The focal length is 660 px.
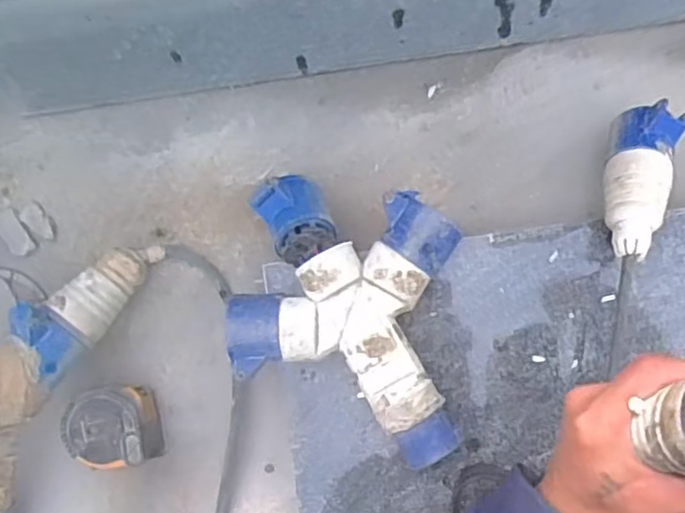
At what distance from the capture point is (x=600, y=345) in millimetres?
503

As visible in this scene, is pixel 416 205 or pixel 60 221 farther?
pixel 60 221

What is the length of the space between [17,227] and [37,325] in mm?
118

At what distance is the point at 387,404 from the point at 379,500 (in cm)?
9.7

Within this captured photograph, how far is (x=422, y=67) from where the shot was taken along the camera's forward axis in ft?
1.853

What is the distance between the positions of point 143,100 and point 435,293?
0.947 feet

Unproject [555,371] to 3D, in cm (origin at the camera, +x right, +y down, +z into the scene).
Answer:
(16.8, 9.1, 50.5)

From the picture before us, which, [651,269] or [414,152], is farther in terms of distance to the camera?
[414,152]

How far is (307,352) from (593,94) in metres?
0.321

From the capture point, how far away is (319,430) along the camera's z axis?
1.706 ft

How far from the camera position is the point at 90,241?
0.578m

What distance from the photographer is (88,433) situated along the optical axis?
53.3cm

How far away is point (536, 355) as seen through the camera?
50.8 centimetres

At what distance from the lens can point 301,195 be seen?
1.667 ft

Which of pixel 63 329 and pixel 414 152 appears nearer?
pixel 63 329

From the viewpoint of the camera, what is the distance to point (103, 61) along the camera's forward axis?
527 mm

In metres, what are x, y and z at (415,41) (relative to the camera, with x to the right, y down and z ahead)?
(0.059, -0.167, 0.540)

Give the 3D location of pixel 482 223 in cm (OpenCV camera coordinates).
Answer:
(11.9, -2.6, 55.5)

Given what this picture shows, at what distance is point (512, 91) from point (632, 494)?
356 mm

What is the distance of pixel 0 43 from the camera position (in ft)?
1.638

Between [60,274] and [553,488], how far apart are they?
0.437m
